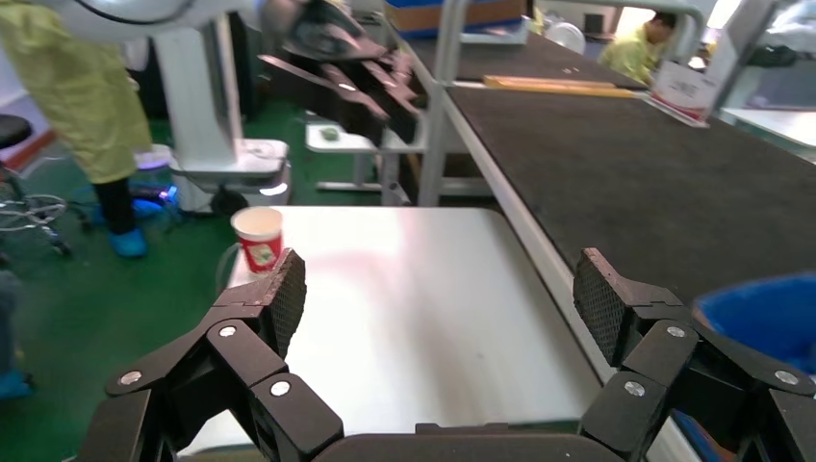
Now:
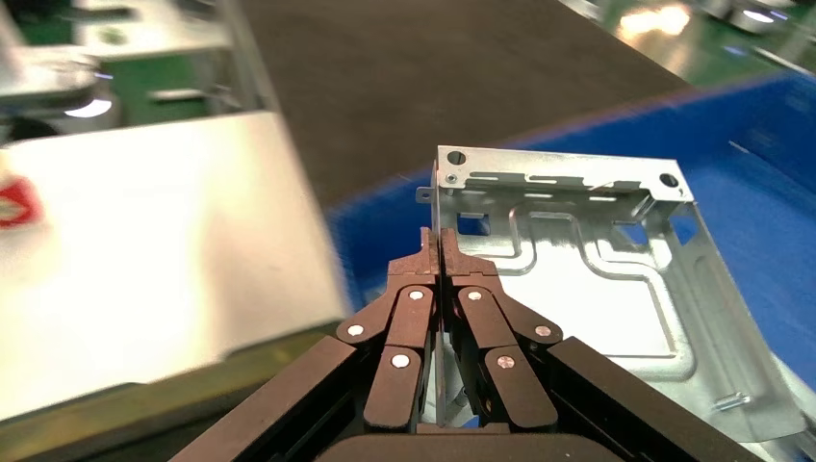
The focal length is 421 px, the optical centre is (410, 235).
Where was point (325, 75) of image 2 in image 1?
[559, 183]
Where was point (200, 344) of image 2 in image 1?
[414, 412]
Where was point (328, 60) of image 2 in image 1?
[557, 170]
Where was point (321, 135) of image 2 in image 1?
[574, 233]
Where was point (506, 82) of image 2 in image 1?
[741, 210]
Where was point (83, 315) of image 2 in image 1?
[311, 359]
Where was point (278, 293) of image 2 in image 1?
[485, 378]
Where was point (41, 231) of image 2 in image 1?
hidden
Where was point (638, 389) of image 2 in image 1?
on the gripper
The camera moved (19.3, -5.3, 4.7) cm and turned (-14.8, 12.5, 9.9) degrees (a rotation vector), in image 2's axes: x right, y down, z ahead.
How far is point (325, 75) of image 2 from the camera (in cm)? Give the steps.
Match in image 1: (559, 183)
Lens distortion: small
With the camera's turn undone = (559, 183) rotated by (14.8, -12.5, -9.9) degrees = (448, 54)
Disparity in x = 448 − 325 = 123 px
Pixels from centre = 448 − 410 = 38 px
Depth = (focal length × move right − pixels from centre × move ahead) / disparity = (421 × 19.3 − 38 × 4.7) / 123 = (8125.3 − 178.6) / 123 = 7946.7 / 123 = 64.6 cm
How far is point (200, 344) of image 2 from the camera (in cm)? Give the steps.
Match in image 1: (414, 412)
Lens distortion: small
With the camera's turn undone = (414, 412) rotated by (14.8, -12.5, -9.9) degrees = (344, 301)
Disparity in x = 344 − 200 = 144 px
Pixels from centre = 344 − 410 = -66 px
Depth = (focal length × move right − pixels from centre × move ahead) / disparity = (421 × 19.3 − (-66) × 4.7) / 144 = (8125.3 − (-310.2)) / 144 = 8435.5 / 144 = 58.6 cm
